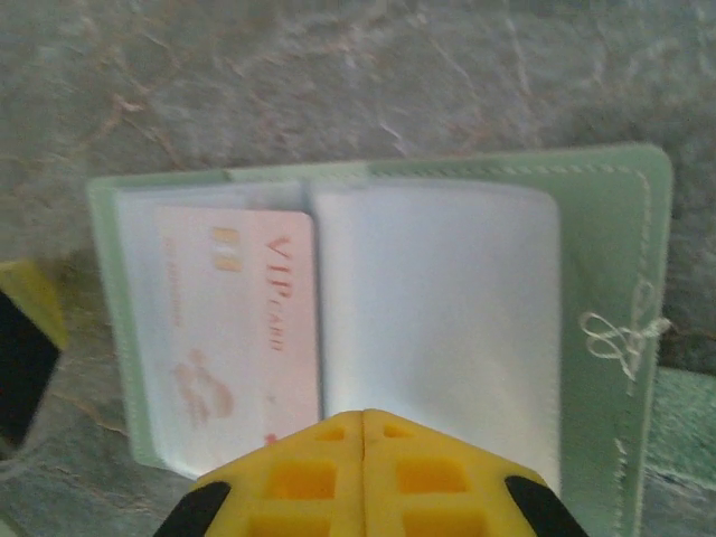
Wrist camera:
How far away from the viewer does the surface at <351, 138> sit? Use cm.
10.6
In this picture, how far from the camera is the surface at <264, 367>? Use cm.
12.0
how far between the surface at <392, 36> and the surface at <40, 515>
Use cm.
29.1
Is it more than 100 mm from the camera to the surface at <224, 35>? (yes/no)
yes
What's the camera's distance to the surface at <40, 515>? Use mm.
233
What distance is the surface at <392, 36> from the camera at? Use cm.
9.6
